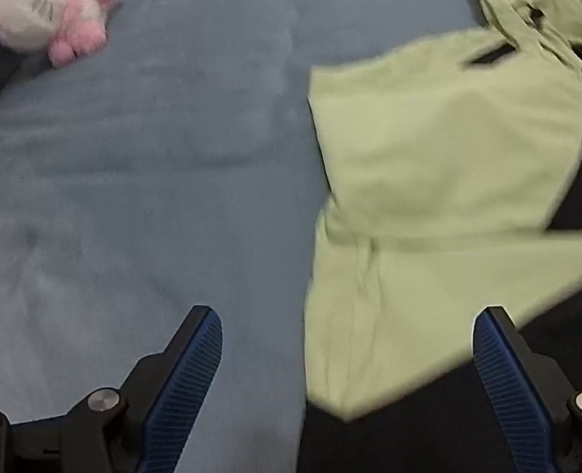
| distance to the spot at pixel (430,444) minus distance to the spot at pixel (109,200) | -15.7 centimetres |
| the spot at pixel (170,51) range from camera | 48.7 centimetres |
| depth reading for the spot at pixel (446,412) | 21.4 centimetres |
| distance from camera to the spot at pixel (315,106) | 37.3 centimetres |
